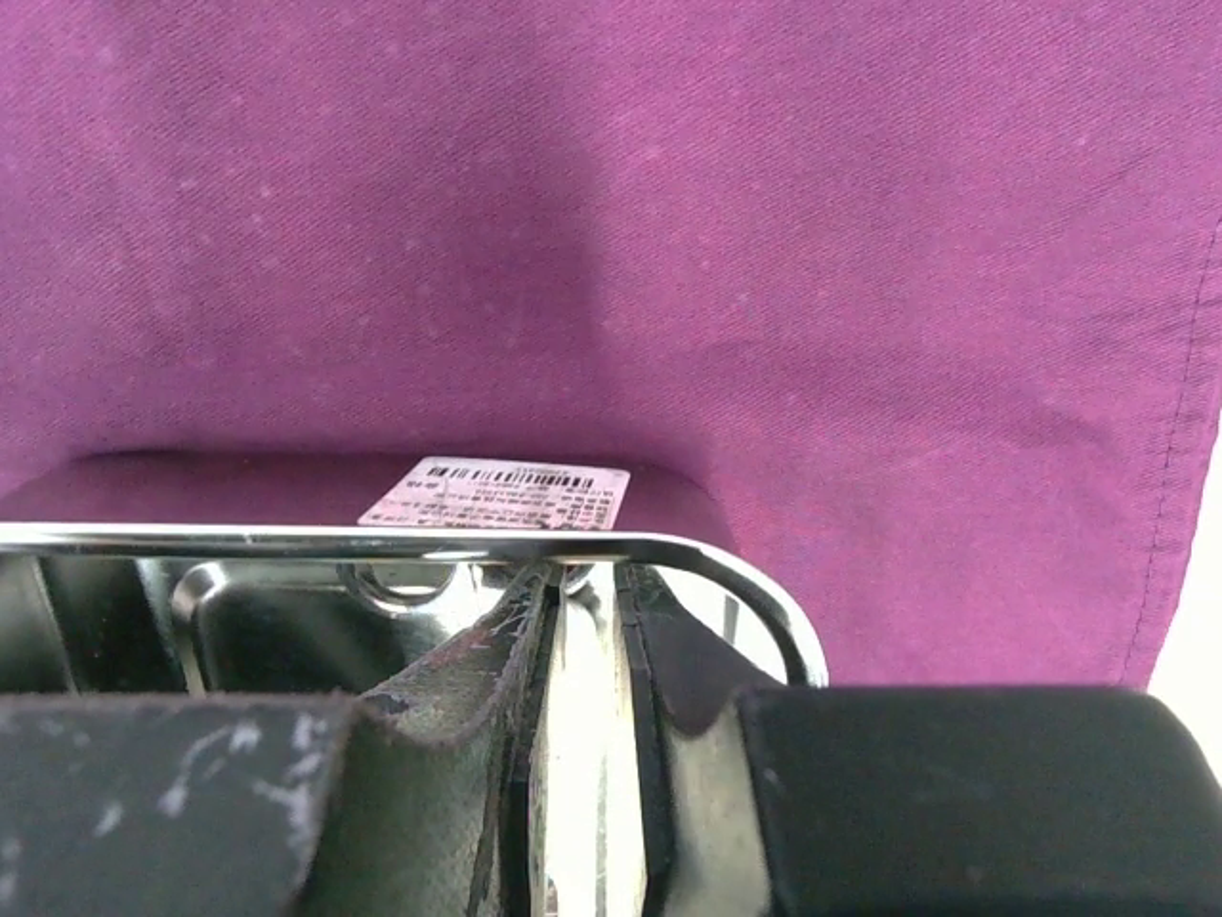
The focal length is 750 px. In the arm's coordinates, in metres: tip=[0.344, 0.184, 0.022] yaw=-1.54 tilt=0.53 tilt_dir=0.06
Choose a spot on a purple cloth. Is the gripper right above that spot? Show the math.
Purple cloth: pixel (863, 266)
Where the gripper would land: (592, 558)
Error right in the picture ≈ 0.047 m
Error up in the picture ≈ 0.059 m
Picture right, in the arm's axes = (cos(yaw), sin(yaw)) = (cos(-1.54), sin(-1.54)) = (0.031, -1.000)
Picture up, in the arm's axes = (-sin(yaw), cos(yaw)) = (1.000, 0.031)
Move = error right × picture right + error up × picture up = 0.047 × (0.031, -1.000) + 0.059 × (1.000, 0.031) = (0.060, -0.045) m
New position = tip + move = (0.344, 0.184) + (0.060, -0.045) = (0.404, 0.139) m
Length of the move = √(0.060² + (-0.045)²) = 0.075 m
Lined up (within 0.02 m)? 0.075 ≥ 0.02, so no
